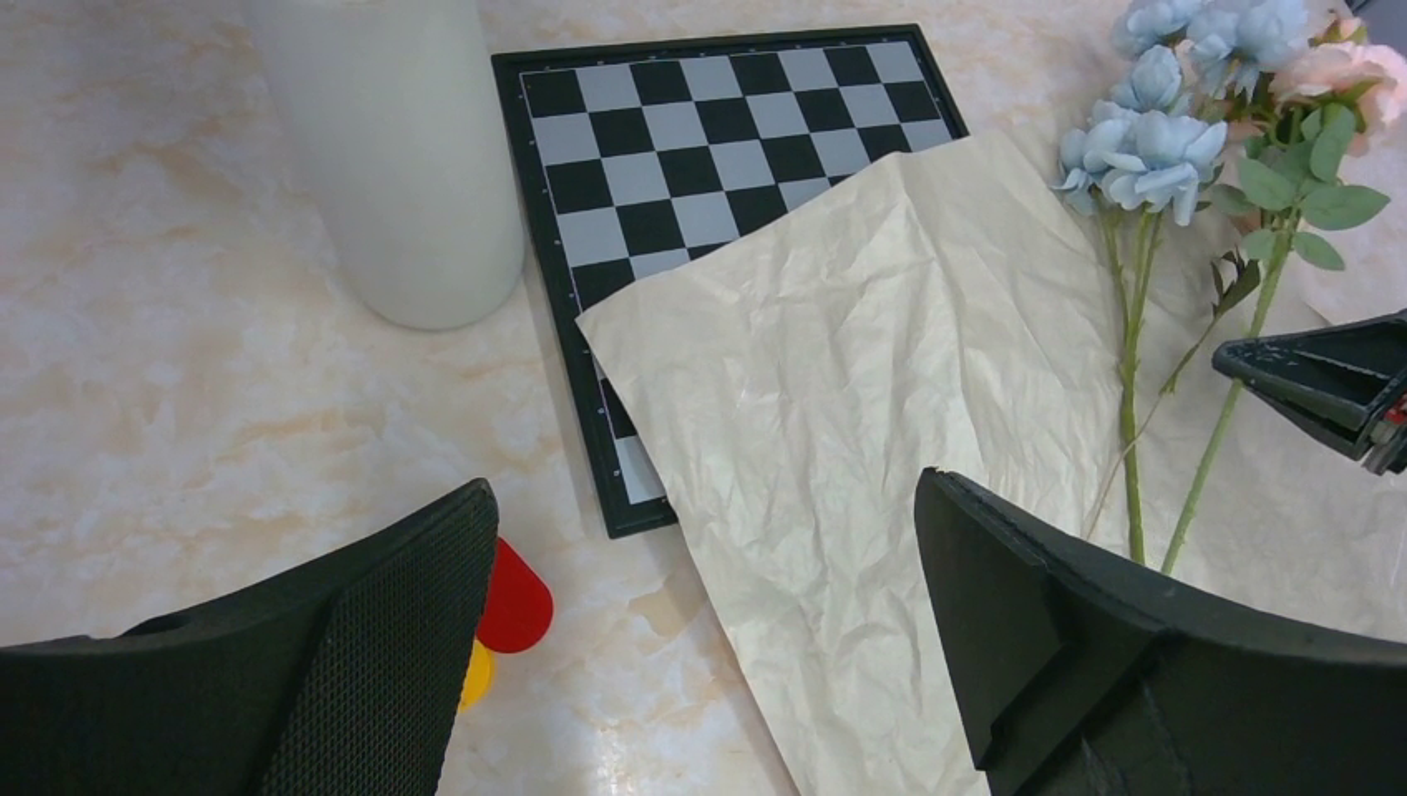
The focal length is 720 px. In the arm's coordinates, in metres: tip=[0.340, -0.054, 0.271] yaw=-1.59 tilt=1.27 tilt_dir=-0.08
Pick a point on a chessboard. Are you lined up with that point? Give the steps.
Chessboard: pixel (681, 140)
Going straight down, the gripper lands at: (629, 616)
Offset right in the image ~ 0.016 m
Offset up in the image ~ 0.292 m
Image right, in the arm's axes = (cos(yaw), sin(yaw)) = (cos(-1.59), sin(-1.59)) = (-0.019, -1.000)
Image up, in the arm's axes = (-sin(yaw), cos(yaw)) = (1.000, -0.019)
Move = offset right * image right + offset up * image up = 0.016 * (-0.019, -1.000) + 0.292 * (1.000, -0.019) = (0.292, -0.022) m
Goal = tip + move = (0.340, -0.054) + (0.292, -0.022) = (0.632, -0.076) m
Length of the move = sqrt(0.292**2 + (-0.022)**2) = 0.293 m
Lined up (within 0.02 m)? 0.293 >= 0.02, so no
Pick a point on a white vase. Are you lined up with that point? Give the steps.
White vase: pixel (379, 73)
Going straight down, the gripper lands at: (629, 616)
Offset right in the image ~ -0.106 m
Offset up in the image ~ 0.154 m
Image right, in the arm's axes = (cos(yaw), sin(yaw)) = (cos(-1.59), sin(-1.59)) = (-0.019, -1.000)
Image up, in the arm's axes = (-sin(yaw), cos(yaw)) = (1.000, -0.019)
Move = offset right * image right + offset up * image up = -0.106 * (-0.019, -1.000) + 0.154 * (1.000, -0.019) = (0.156, 0.103) m
Goal = tip + move = (0.340, -0.054) + (0.156, 0.103) = (0.496, 0.049) m
Length of the move = sqrt(0.156**2 + 0.103**2) = 0.187 m
Lined up (within 0.02 m)? 0.187 >= 0.02, so no
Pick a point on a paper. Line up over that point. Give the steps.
Paper: pixel (876, 344)
Going straight down, the gripper lands at: (629, 616)
Offset right in the image ~ 0.130 m
Offset up in the image ~ 0.147 m
Image right, in the arm's axes = (cos(yaw), sin(yaw)) = (cos(-1.59), sin(-1.59)) = (-0.019, -1.000)
Image up, in the arm's axes = (-sin(yaw), cos(yaw)) = (1.000, -0.019)
Move = offset right * image right + offset up * image up = 0.130 * (-0.019, -1.000) + 0.147 * (1.000, -0.019) = (0.145, -0.133) m
Goal = tip + move = (0.340, -0.054) + (0.145, -0.133) = (0.485, -0.187) m
Length of the move = sqrt(0.145**2 + (-0.133)**2) = 0.197 m
Lined up to begin with (within 0.02 m)? 0.197 >= 0.02, so no
